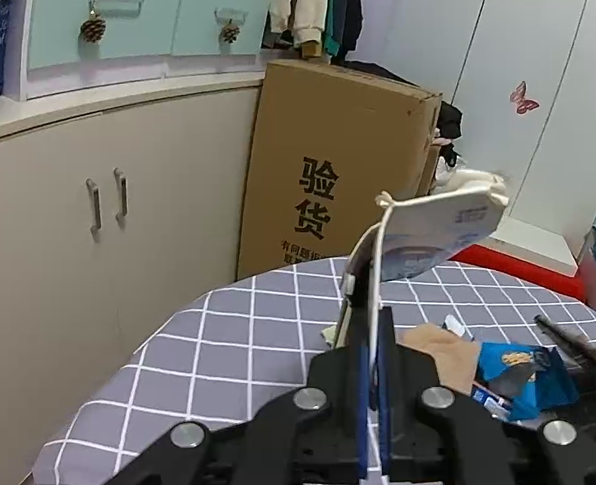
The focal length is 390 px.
### I'd like to know which is nearer the camera: point (142,280) or point (516,283).
Point (516,283) is nearer.

### please estimate depth for point (513,123)
Roughly 1.35 m from the viewpoint.

### quick q: point (358,215) under 0.7 m from the cam? True or false?
False

### which one closer to camera, point (473,234) or point (477,254)?
Point (473,234), it seems.

### From this vantage point, how far off is point (418,313)?
It's roughly 0.35 m from the lens.

